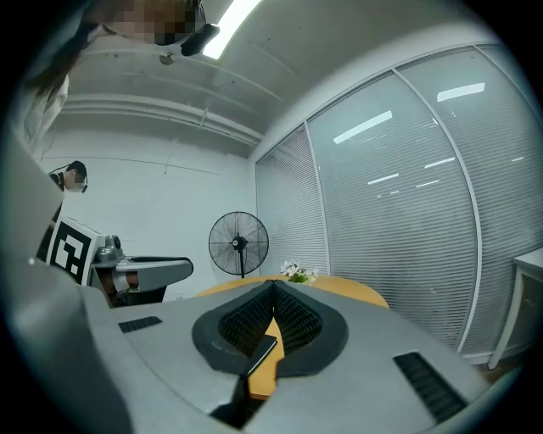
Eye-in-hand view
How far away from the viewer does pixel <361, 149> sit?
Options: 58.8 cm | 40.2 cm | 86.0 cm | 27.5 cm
86.0 cm
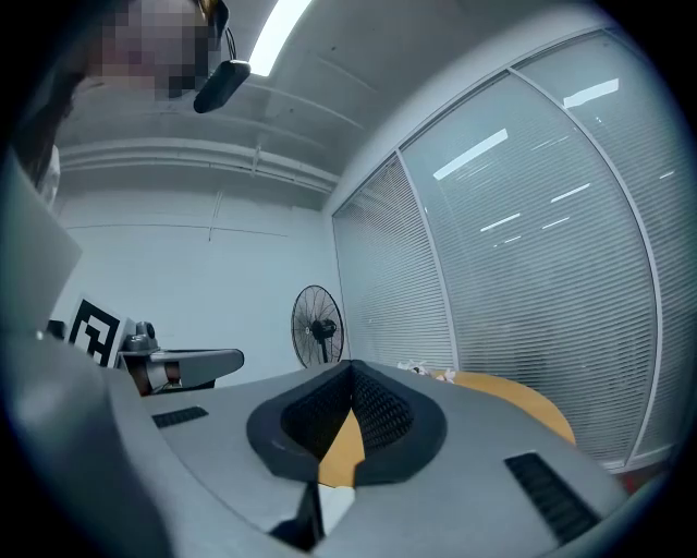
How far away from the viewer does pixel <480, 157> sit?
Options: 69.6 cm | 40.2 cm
69.6 cm
